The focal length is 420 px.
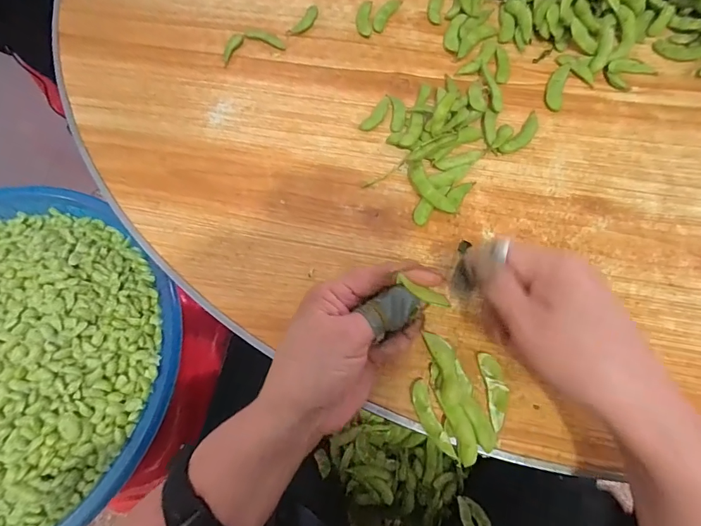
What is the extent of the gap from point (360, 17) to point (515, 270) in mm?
332

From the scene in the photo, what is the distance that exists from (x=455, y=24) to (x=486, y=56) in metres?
0.052

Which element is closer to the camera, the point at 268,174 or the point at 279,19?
the point at 268,174

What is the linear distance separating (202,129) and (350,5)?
215 mm

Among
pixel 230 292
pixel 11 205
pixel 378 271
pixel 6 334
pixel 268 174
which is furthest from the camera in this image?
pixel 11 205

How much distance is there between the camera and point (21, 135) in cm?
97.2

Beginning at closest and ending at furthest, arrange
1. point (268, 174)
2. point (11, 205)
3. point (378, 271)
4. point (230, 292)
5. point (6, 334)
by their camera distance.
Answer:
point (378, 271), point (230, 292), point (268, 174), point (6, 334), point (11, 205)

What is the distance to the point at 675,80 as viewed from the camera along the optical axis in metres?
0.392

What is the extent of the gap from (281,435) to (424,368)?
0.116 m

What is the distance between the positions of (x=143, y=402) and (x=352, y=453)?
244 mm

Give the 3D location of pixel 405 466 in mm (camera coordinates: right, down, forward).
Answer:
(68, 247, 512)

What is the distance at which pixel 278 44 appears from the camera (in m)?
0.423

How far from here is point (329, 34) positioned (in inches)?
16.95

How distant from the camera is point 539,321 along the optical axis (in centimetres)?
22.6

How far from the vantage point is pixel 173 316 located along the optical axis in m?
0.454

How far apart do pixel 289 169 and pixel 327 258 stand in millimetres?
93

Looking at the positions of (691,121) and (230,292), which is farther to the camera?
(691,121)

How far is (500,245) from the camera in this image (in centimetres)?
26.2

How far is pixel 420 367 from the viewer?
30.8 centimetres

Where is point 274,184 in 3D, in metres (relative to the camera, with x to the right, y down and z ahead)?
(-0.066, -0.069, 0.365)

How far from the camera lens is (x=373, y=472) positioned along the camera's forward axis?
0.507m

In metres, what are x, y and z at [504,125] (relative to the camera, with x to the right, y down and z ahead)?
(0.143, -0.128, 0.378)

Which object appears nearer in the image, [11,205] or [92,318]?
[92,318]
